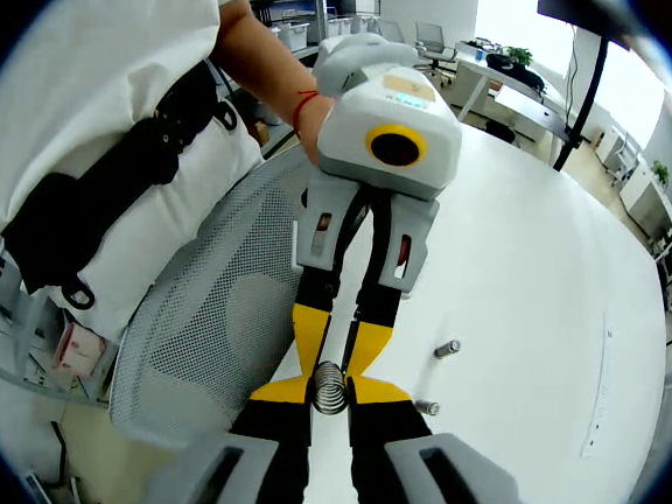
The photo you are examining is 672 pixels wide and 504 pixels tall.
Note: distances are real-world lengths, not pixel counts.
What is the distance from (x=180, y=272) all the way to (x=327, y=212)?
18.1 centimetres

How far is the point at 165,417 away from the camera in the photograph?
17.2cm

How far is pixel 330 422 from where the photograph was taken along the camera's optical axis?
0.24 metres

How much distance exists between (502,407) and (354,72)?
39.4cm

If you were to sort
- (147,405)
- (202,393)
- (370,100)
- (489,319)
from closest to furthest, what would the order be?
(370,100), (147,405), (202,393), (489,319)

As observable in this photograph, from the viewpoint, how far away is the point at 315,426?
24.3cm

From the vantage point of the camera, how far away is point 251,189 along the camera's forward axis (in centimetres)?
27.8

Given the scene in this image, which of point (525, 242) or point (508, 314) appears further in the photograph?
point (525, 242)

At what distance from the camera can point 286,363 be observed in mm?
287

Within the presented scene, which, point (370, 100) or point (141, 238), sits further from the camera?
point (141, 238)

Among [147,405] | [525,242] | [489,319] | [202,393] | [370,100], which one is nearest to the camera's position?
[370,100]

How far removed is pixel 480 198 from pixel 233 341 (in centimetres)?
49.1

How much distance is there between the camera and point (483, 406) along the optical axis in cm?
23.6

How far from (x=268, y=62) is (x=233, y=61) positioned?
4.9 cm

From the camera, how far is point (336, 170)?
142mm

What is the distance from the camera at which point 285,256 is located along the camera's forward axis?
33.2cm

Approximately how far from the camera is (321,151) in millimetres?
130

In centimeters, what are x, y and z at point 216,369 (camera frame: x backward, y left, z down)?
(-24.6, 14.2, 13.8)

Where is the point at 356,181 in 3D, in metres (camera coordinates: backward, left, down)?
(-0.148, -0.013, -0.044)

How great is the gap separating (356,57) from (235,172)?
193 millimetres

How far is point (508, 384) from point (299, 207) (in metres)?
0.39

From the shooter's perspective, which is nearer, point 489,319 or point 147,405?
point 147,405

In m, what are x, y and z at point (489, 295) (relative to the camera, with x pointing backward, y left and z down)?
(-0.320, -0.234, 0.064)
